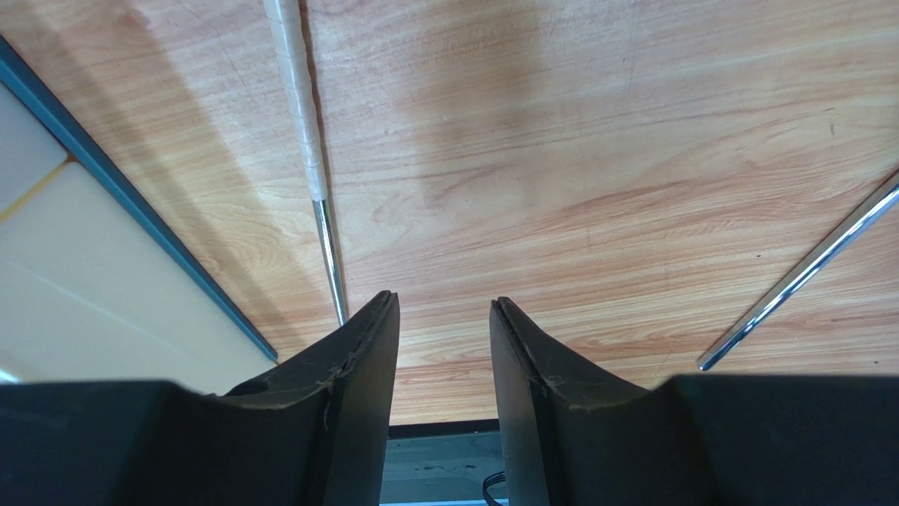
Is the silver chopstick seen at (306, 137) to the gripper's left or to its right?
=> Left.
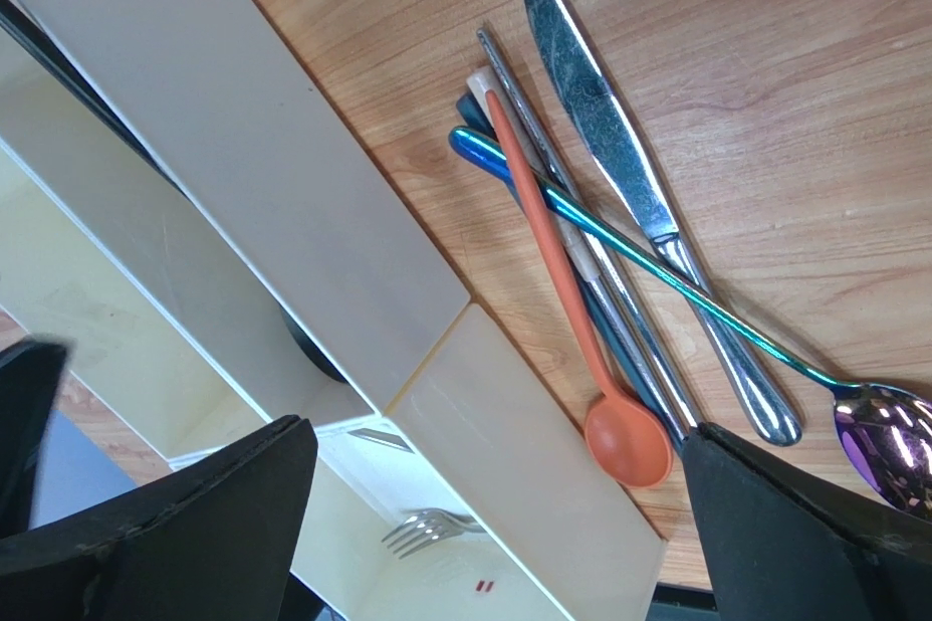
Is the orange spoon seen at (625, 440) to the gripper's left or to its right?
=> Right.
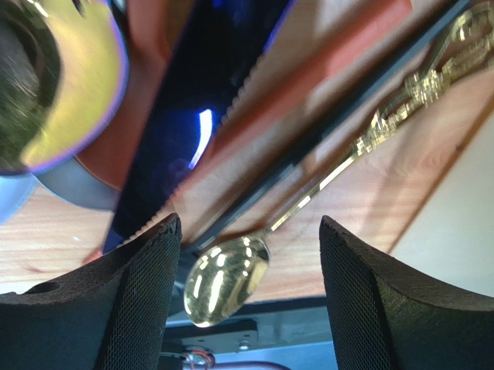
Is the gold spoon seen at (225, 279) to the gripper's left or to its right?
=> Left.
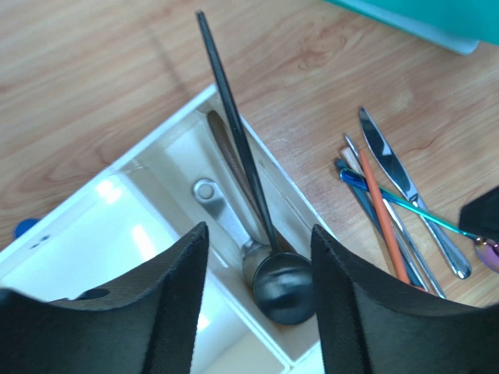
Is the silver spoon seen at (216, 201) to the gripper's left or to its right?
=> Left.
